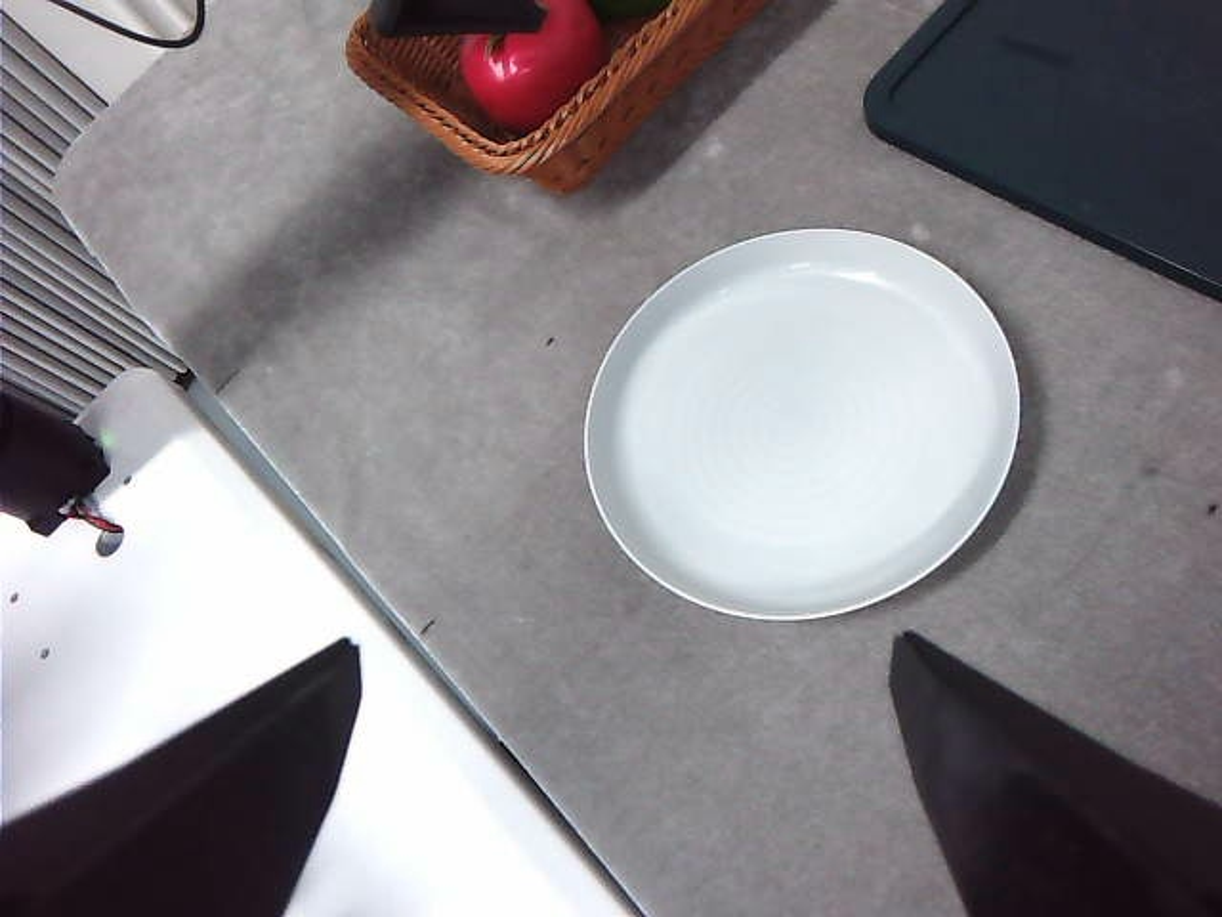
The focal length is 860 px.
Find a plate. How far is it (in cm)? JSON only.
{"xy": [804, 409], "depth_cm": 38.6}
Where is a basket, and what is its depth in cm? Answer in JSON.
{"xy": [562, 153], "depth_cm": 45.2}
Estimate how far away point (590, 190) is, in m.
0.49
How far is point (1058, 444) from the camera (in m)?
0.35
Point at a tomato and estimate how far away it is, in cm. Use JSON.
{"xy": [524, 75], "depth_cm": 47.1}
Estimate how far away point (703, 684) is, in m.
0.36
